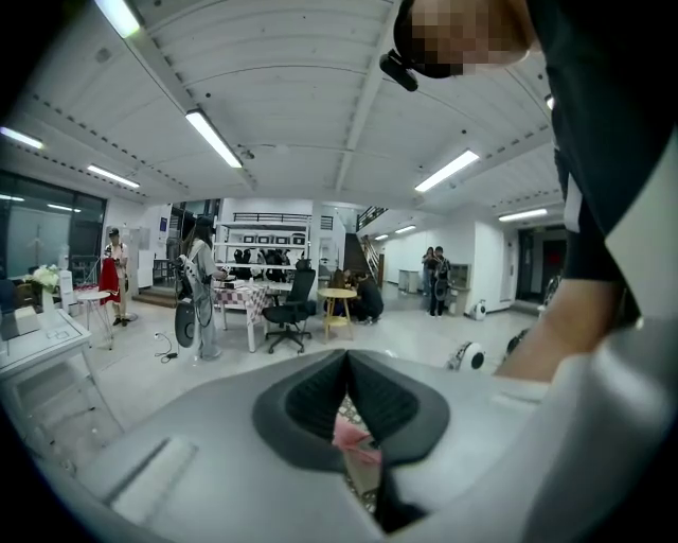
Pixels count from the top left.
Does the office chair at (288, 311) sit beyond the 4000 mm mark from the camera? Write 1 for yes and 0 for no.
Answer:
0
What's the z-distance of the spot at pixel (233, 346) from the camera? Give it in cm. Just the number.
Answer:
175.8
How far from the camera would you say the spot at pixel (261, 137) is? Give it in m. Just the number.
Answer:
1.718
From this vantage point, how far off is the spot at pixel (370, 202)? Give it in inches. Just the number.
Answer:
141.8
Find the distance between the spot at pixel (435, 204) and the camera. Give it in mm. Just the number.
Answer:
3655
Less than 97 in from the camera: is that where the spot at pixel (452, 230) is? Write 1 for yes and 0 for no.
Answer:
0
